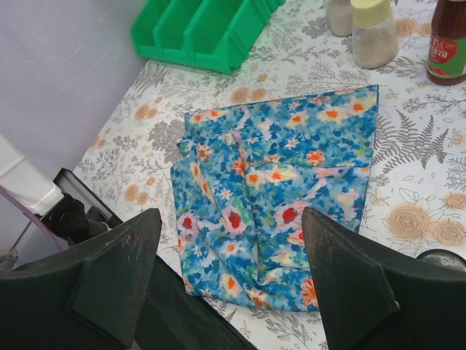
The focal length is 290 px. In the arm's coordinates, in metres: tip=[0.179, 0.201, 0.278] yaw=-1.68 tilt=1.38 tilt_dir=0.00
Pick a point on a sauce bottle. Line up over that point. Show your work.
Sauce bottle: at (447, 50)
Spot straight below the gripper: (335, 279)
Gap right in the image ≈ 0.179 m
Gap up in the image ≈ 0.237 m
Image right, in the arm's axes = (cos(yaw), sin(yaw)) = (cos(-1.68), sin(-1.68)) = (-0.109, -0.994)
Image up, in the arm's axes = (-sin(yaw), cos(yaw)) = (0.994, -0.109)
Move = gap right × image right + gap up × image up = 0.179 × (-0.109, -0.994) + 0.237 × (0.994, -0.109) = (0.216, -0.204) m
New position = tip + move = (0.179, 0.201) + (0.216, -0.204) = (0.395, -0.003) m
Length of the move = √(0.216² + (-0.204)²) = 0.297 m
Lined up before moving (within 0.02 m)? 0.297 ≥ 0.02, so no
